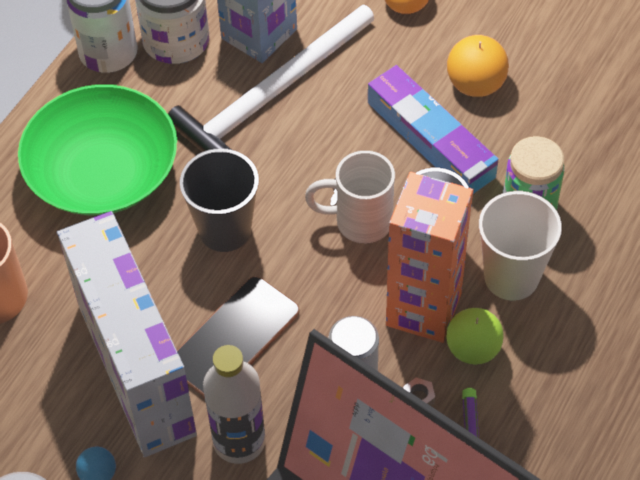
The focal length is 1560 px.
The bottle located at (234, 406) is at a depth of 160cm.
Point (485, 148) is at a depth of 189cm.
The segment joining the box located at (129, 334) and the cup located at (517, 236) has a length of 48cm.
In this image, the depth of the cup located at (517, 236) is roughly 182cm.
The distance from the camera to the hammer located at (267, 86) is 197cm.
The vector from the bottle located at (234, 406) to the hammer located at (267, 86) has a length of 51cm.
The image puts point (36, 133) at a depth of 192cm.
